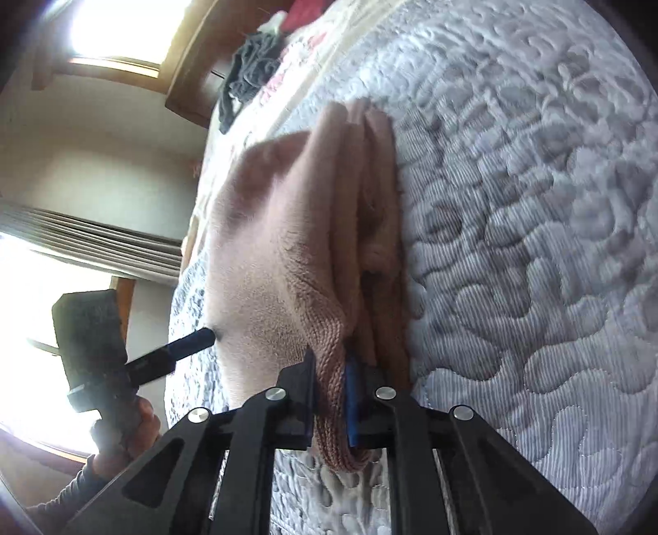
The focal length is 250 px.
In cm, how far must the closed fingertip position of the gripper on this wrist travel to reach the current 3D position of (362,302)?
3.0

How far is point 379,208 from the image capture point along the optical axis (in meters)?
0.146

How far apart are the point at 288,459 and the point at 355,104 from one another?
0.340 m

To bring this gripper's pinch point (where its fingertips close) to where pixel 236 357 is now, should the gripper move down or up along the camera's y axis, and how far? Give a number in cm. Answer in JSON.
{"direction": "down", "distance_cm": 2.4}

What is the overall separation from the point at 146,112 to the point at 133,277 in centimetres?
137.5

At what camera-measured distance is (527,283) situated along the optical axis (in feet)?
0.262

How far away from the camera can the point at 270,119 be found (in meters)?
0.574

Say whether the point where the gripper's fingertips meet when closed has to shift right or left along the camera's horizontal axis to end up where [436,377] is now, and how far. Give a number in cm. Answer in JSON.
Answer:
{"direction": "right", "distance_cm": 4.8}

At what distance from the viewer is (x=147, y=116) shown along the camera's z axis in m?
1.339

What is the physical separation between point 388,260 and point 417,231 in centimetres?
2.2

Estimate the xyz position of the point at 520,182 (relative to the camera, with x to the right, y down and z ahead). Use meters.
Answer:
(0.087, -0.045, 0.085)

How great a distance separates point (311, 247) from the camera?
0.444 feet

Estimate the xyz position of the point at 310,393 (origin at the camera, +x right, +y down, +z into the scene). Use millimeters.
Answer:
(-7, 42, 88)

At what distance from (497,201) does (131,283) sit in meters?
1.883

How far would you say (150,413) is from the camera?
7.20 inches

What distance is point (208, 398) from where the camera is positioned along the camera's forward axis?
41.3 centimetres

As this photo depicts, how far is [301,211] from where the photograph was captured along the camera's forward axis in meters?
0.143

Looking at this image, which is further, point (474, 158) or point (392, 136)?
point (392, 136)

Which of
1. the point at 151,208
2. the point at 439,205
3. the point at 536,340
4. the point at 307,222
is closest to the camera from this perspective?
the point at 536,340

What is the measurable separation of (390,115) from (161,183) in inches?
82.64

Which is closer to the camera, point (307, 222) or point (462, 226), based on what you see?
point (462, 226)

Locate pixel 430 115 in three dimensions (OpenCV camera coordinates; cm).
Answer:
(7.1, -11.5, 13.8)

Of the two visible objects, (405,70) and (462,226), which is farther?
(405,70)

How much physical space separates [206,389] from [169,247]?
1.383 metres

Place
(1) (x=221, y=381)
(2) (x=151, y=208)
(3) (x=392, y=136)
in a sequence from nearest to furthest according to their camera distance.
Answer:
(3) (x=392, y=136) → (1) (x=221, y=381) → (2) (x=151, y=208)

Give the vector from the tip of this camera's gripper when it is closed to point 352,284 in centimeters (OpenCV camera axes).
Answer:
(1.1, -3.4, 0.1)

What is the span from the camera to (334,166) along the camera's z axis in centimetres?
15.5
